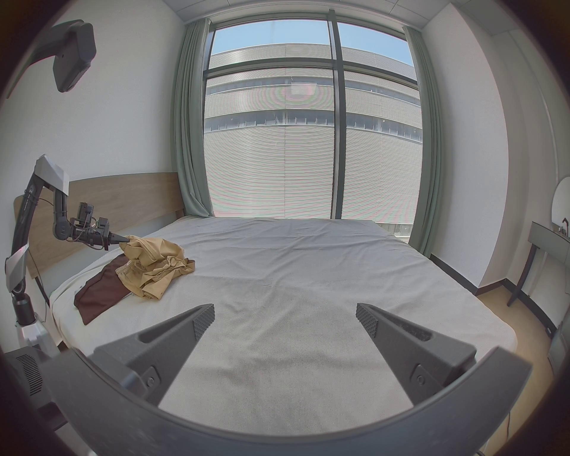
the surface at (275, 258) observed depth (inches):
28.4
the surface at (337, 100) distance from viewpoint (inches):
46.1
camera range to the surface at (337, 185) (inches):
54.3
distance from camera to the surface at (289, 91) (inches):
48.7
farther from camera (the surface at (393, 131) vs the surface at (298, 304)):
surface at (393, 131)
distance from camera to the surface at (363, 231) (inches):
43.4
distance between the surface at (363, 231) and the surface at (337, 100) (inches):
49.4
3D dist the surface at (275, 258) to the surface at (337, 185) (inches):
40.0
